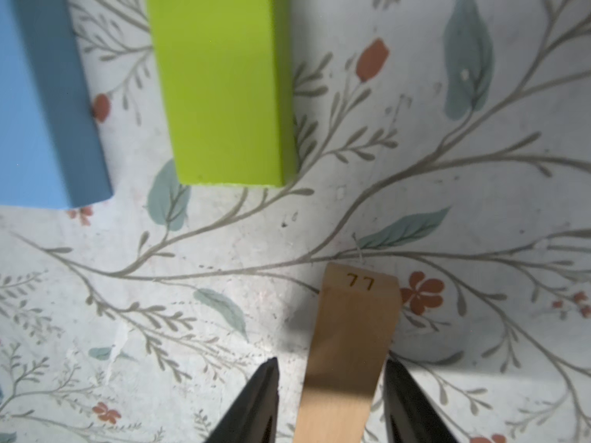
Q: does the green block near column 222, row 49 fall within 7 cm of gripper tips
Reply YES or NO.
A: NO
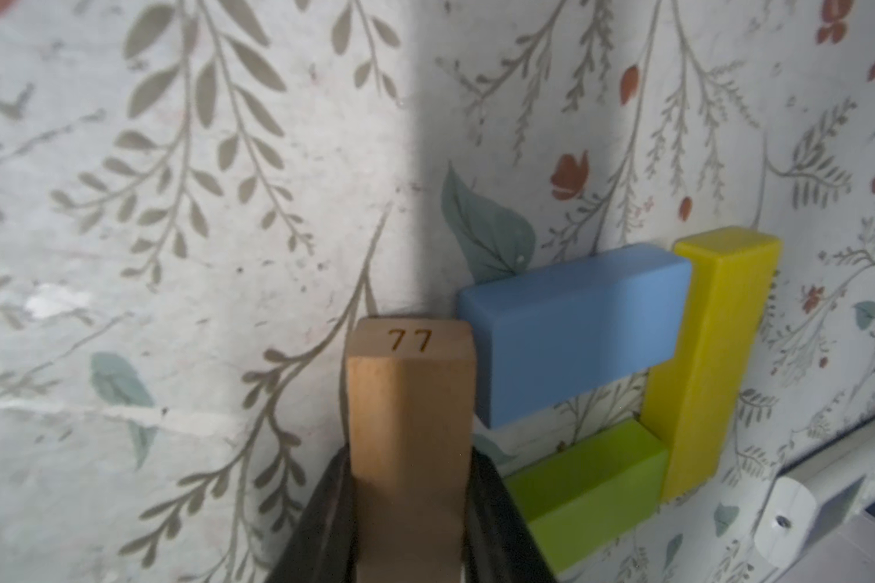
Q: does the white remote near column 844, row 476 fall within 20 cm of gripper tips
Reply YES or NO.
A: NO
